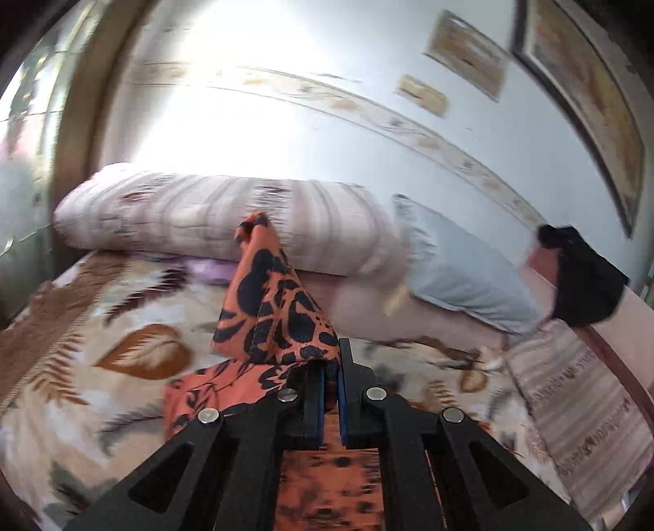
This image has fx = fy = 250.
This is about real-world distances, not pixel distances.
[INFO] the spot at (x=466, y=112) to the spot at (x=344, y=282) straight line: 75 centimeters
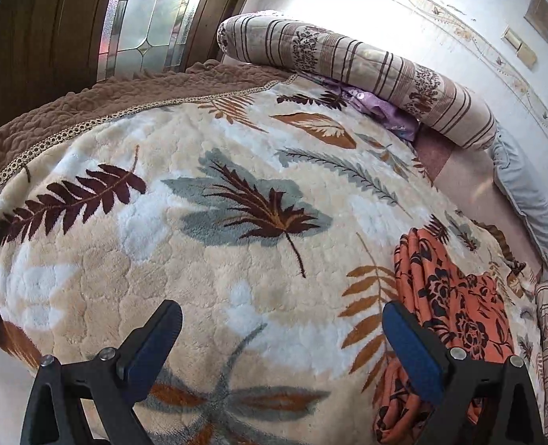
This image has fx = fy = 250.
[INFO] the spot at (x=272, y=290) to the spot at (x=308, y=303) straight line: 3 centimeters
